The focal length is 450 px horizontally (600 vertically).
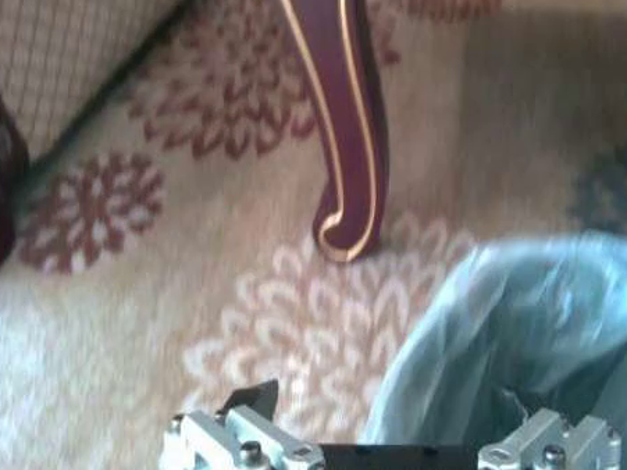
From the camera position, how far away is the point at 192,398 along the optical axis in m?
0.56

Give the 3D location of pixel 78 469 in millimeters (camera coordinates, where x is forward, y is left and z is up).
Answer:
(531, 262, -197)

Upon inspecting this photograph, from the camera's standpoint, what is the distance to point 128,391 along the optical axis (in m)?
0.58

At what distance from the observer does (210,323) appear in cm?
62.2

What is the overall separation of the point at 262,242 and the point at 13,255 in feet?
1.28

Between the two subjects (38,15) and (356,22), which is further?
(38,15)

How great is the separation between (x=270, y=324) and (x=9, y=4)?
526mm

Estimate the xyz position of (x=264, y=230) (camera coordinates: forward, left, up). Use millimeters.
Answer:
(712, 74, 6)

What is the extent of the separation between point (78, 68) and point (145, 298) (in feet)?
1.27

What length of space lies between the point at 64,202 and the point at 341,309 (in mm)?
518

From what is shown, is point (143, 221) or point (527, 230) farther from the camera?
point (143, 221)

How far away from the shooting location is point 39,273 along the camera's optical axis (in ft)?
2.37

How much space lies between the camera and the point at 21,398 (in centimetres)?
59.8

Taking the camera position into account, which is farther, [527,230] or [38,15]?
[38,15]

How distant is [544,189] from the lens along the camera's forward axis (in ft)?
2.23

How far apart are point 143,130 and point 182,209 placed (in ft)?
0.74

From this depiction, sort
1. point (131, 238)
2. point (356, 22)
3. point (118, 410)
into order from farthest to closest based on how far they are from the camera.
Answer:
point (131, 238) → point (118, 410) → point (356, 22)

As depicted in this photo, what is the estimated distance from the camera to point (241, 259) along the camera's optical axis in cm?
68.3

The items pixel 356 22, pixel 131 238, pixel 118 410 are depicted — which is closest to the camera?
pixel 356 22

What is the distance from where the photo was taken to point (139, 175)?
33.04 inches

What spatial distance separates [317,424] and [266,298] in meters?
0.17

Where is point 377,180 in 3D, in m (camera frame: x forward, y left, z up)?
(0.597, -0.086, 0.055)

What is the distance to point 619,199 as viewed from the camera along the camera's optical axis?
0.65m
